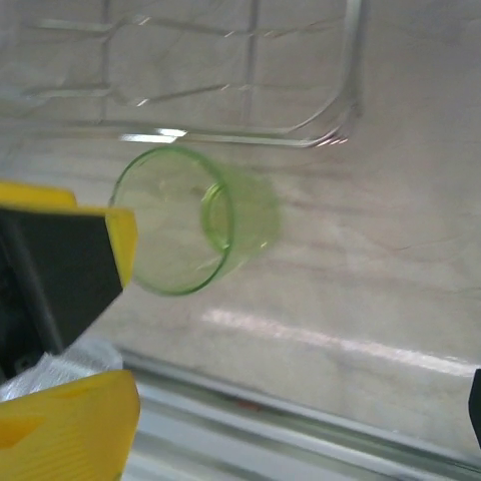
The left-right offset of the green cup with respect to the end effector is 0.067 m to the left.
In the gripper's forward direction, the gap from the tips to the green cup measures 0.187 m.
